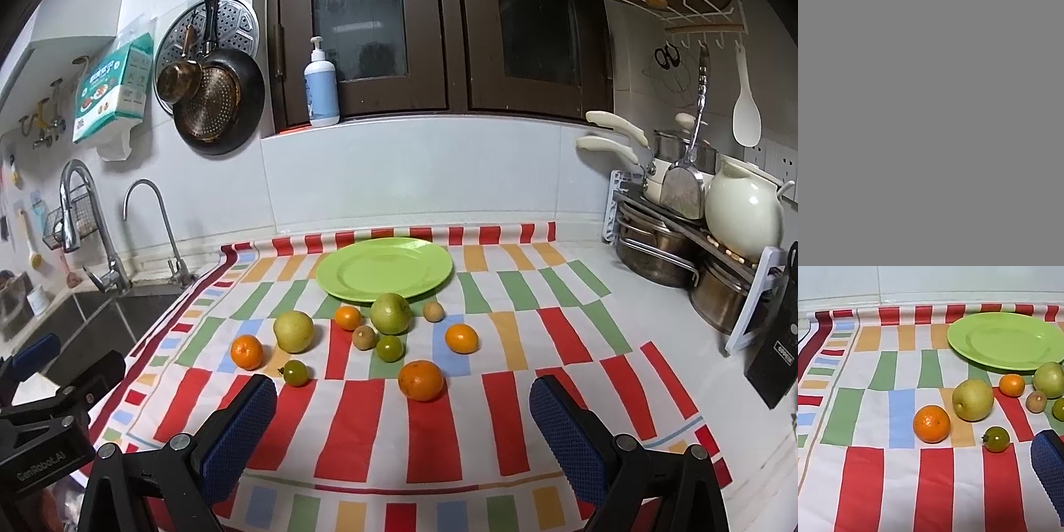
Comparing the green apple at column 1050, row 380 with the striped cloth at column 951, row 483, the nearer to the camera is the striped cloth.
The picture puts point column 947, row 272 at a depth of 54.2 cm.
The green plate at column 1009, row 340 sits 51.1 cm from the camera.
Point column 900, row 319 appears at a camera distance of 57.4 cm.
